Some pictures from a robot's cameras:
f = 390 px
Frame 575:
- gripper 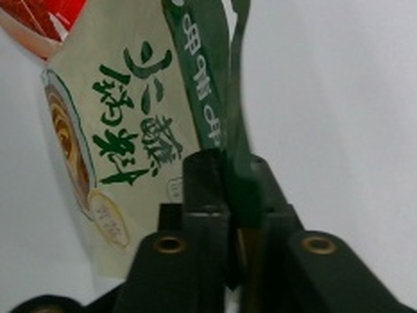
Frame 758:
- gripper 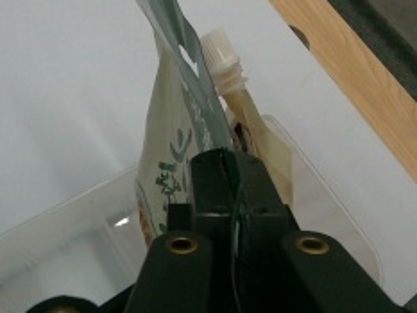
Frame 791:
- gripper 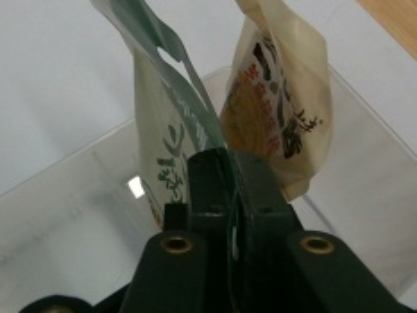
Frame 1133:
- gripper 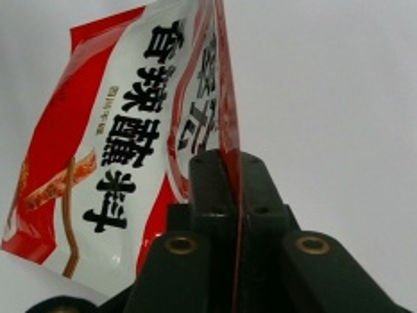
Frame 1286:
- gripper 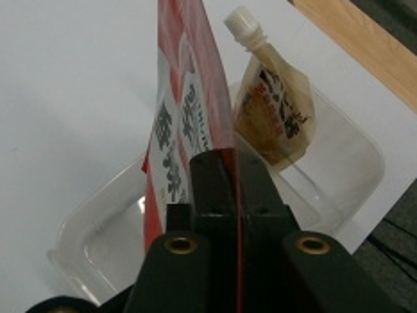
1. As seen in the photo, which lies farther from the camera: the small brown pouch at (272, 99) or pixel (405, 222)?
Pixel (405, 222) is farther.
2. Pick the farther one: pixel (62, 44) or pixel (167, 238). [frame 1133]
Probably pixel (62, 44).
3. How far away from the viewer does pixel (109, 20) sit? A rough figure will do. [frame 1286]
Maybe 42 cm.
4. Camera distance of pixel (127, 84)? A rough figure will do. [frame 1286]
Maybe 39 cm.
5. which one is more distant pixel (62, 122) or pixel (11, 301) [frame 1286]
I think pixel (62, 122).
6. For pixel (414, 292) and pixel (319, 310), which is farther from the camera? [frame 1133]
Pixel (414, 292), by depth.
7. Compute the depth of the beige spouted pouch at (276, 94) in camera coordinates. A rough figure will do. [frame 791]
Approximately 17 cm.
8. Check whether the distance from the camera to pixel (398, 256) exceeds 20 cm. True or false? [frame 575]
true
